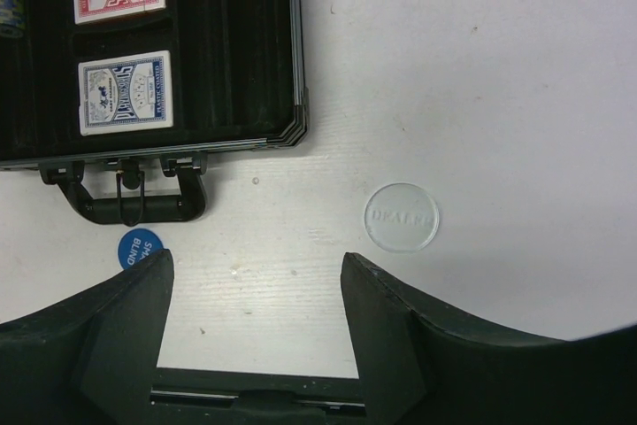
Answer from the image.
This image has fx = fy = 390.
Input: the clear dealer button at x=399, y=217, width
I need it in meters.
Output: Approx. 0.058m
